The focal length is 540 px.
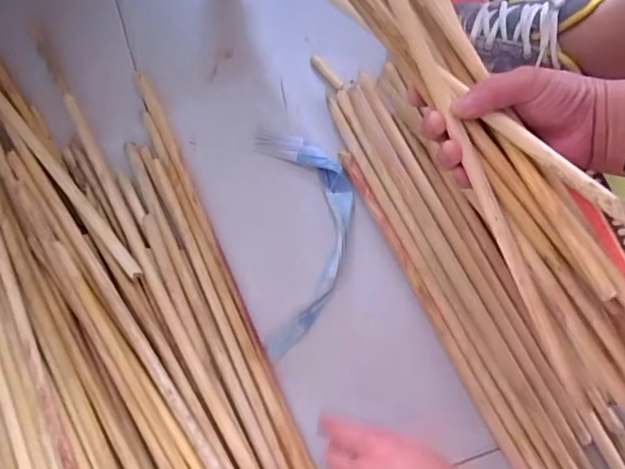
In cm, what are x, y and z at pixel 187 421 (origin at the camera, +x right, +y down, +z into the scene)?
(-9.6, 14.3, 41.0)

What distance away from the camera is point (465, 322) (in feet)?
1.614

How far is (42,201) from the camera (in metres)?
0.462

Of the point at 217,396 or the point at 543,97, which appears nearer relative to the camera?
the point at 543,97

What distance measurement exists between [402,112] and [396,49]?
0.158 m

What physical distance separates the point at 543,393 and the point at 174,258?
34.9 cm

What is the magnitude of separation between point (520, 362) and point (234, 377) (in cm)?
25.5

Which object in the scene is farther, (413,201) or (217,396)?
(413,201)

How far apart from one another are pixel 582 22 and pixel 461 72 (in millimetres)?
149

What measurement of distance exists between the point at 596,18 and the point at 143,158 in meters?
0.409

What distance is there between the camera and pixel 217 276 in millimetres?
484

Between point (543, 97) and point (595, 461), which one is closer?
point (543, 97)

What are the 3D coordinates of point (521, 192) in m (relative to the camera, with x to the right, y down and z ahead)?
(0.139, -0.028, 0.358)

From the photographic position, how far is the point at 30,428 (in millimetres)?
406

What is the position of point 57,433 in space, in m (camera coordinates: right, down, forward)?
(-0.191, 0.149, 0.403)

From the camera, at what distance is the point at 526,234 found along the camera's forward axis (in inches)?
14.22

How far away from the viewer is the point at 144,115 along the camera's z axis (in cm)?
52.5

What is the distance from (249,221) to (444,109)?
301 mm

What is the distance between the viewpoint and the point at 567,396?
18.74 inches

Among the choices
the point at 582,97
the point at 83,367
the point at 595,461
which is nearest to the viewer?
the point at 582,97

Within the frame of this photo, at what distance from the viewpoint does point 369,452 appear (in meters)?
0.376

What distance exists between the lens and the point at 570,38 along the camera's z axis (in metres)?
0.451

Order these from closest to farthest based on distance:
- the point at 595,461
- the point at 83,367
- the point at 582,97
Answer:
the point at 582,97
the point at 83,367
the point at 595,461
